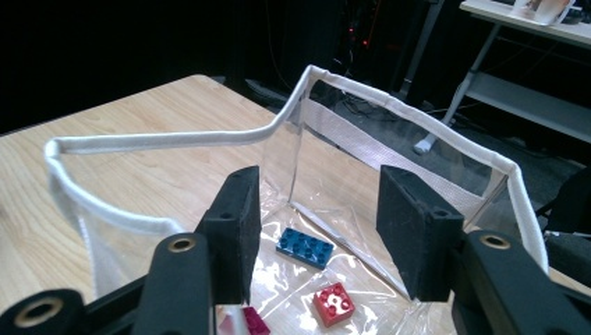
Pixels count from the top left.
the blue brick at (304, 247) measured length: 0.064 m
the blue brick at (304, 247)_width: 0.031 m
closest to lens, the red brick at (332, 302) or the blue brick at (304, 247): the red brick
